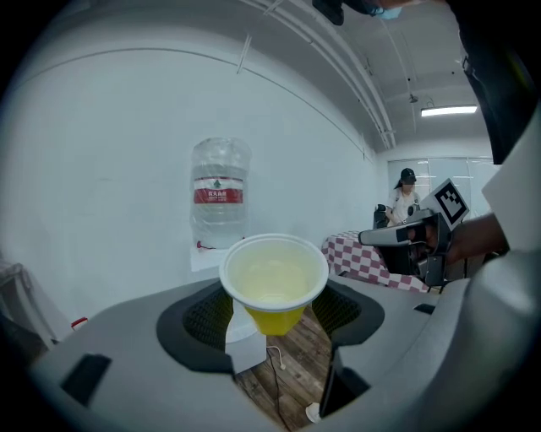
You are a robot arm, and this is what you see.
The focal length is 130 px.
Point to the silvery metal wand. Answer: no silvery metal wand in view
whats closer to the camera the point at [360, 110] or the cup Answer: the cup
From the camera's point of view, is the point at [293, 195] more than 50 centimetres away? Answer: yes
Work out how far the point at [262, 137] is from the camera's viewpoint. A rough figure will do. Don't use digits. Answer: seventy-four centimetres
